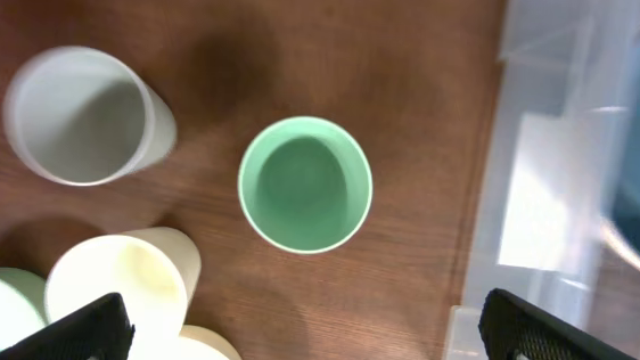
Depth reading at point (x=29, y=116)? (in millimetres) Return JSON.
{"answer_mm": 209}
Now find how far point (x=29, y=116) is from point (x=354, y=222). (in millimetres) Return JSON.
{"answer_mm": 199}
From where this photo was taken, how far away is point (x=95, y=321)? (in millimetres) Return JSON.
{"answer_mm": 79}
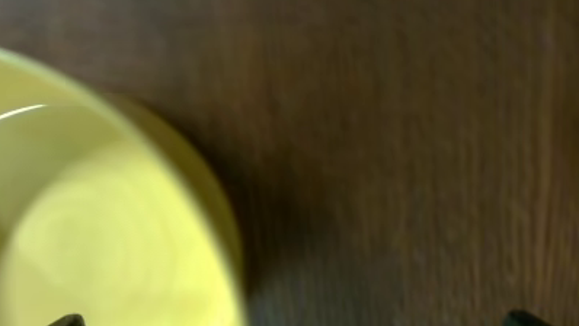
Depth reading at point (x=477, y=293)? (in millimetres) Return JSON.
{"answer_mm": 132}
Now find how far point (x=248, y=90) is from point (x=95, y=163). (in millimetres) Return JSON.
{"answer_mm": 49}
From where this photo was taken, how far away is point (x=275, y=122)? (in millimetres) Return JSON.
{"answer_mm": 130}
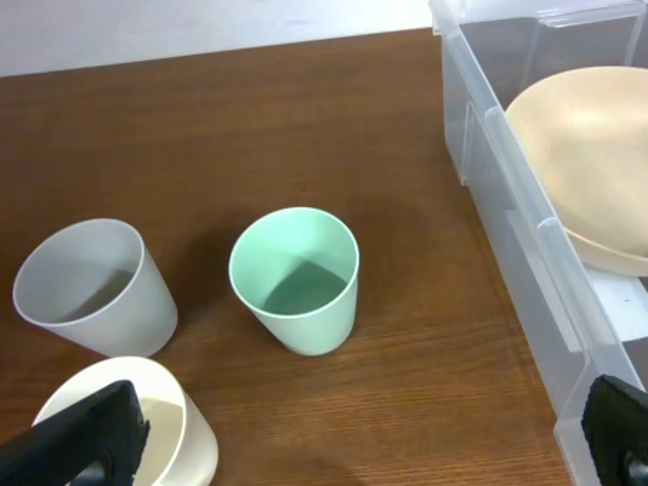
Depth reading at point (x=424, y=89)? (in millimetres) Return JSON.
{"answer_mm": 478}
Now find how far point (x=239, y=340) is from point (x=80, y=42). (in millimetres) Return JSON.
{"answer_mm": 435}
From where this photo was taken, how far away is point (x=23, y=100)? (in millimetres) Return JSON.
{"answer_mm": 561}
